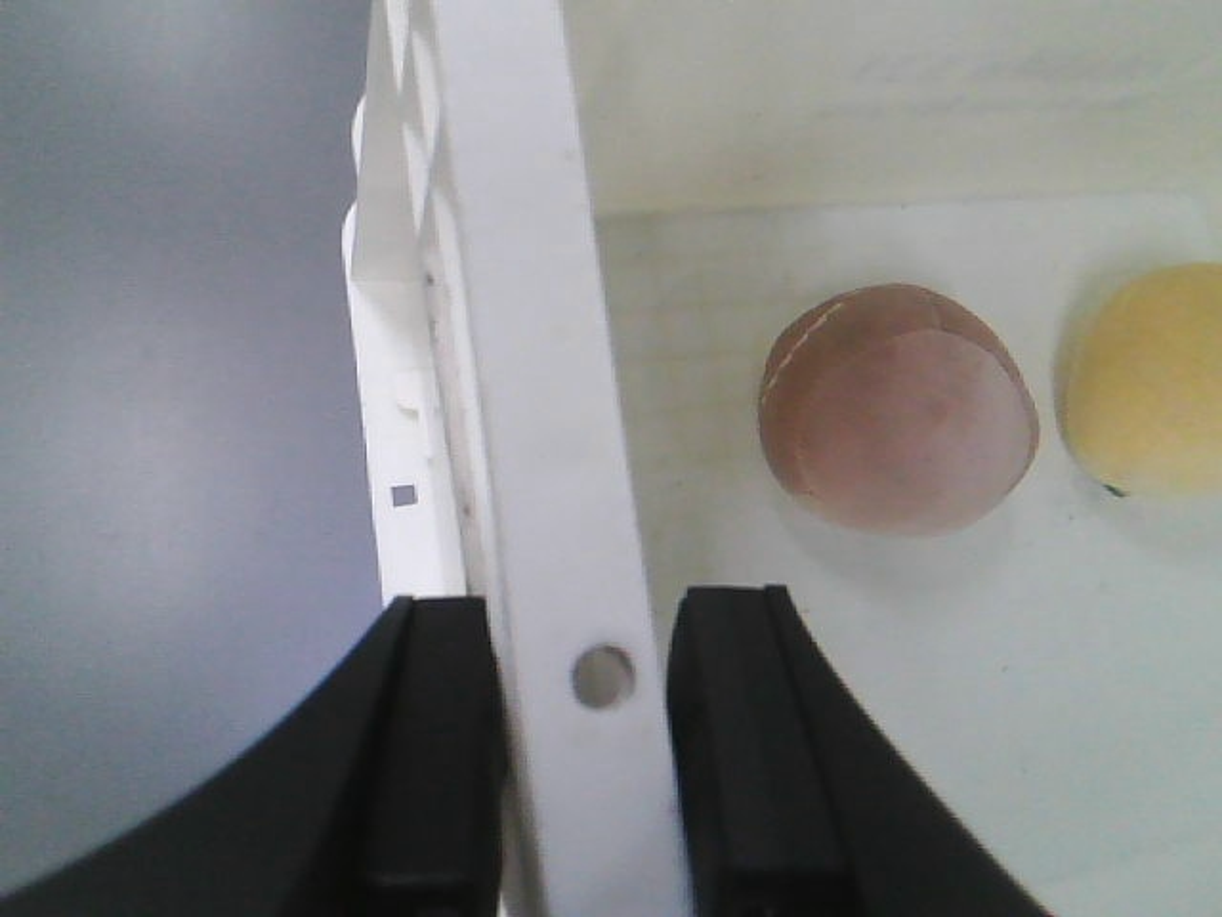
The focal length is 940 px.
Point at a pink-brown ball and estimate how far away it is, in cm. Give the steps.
Position in the image: (898, 405)
Endpoints: (758, 408), (1033, 408)
Size in the image = 1033 - 758 = 275 px
True size ≈ 8.8 cm
Depth = focal length · true size / size in the image = 940 · 8.8 / 275 = 30.1 cm
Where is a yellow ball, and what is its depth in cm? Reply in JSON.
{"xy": [1150, 375], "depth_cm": 33.2}
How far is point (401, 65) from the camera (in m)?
0.144
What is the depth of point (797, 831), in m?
0.070
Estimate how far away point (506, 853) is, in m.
0.087
